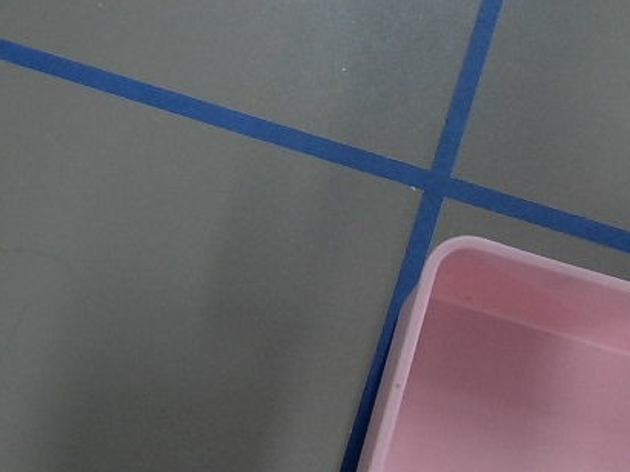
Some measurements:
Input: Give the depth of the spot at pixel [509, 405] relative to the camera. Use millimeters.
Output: 327 millimeters
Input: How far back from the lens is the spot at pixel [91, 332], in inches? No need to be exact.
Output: 13 inches
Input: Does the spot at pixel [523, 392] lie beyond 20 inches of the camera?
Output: nope
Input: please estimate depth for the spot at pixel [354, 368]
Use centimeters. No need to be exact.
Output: 33 centimeters
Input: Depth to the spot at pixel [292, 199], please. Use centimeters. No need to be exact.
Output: 34 centimeters
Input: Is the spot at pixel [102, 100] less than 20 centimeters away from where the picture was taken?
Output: nope
